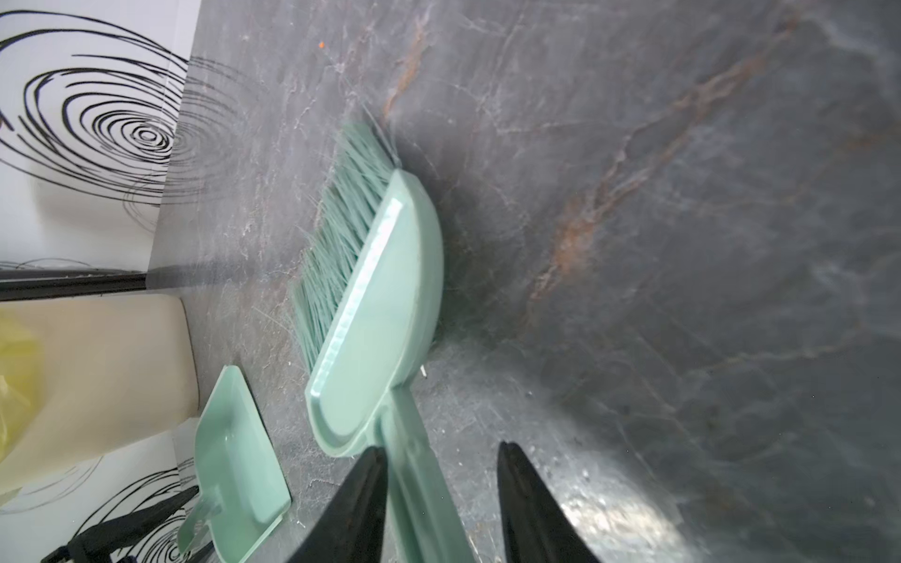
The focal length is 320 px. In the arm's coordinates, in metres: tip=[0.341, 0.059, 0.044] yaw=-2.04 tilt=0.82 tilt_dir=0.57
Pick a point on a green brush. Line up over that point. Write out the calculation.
Green brush: at (376, 317)
Going straight down, the gripper lands at: (436, 460)
Error right in the picture ~ -0.059 m
Error up in the picture ~ 0.030 m
Picture right, in the arm's axes = (cos(yaw), sin(yaw)) = (cos(-2.04), sin(-2.04)) = (-0.452, -0.892)
Picture up, in the arm's axes = (-sin(yaw), cos(yaw)) = (0.892, -0.452)
Move = error right * picture right + error up * picture up = -0.059 * (-0.452, -0.892) + 0.030 * (0.892, -0.452) = (0.053, 0.039) m
Target = tip + move = (0.341, 0.059) + (0.053, 0.039) = (0.394, 0.098) m
Length of the move = sqrt(0.053**2 + 0.039**2) = 0.066 m
Already lined up (within 0.02 m)? 0.066 >= 0.02, so no
